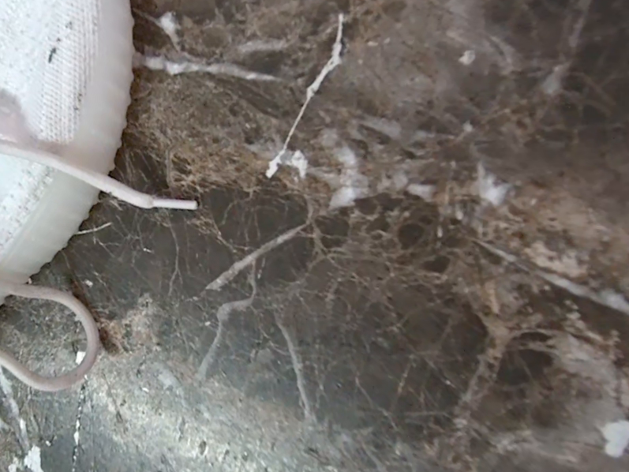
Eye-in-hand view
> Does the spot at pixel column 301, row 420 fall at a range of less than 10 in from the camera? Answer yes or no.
Yes
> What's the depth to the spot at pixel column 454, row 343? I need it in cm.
It's roughly 18.8 cm from the lens.
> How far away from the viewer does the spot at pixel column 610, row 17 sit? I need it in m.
It's about 0.174 m away.
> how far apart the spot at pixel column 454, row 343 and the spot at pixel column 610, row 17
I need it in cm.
About 9.8 cm, straight-line.
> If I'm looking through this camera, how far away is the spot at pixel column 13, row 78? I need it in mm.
Approximately 179 mm.
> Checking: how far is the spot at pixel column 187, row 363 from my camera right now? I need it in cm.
20.6 cm.
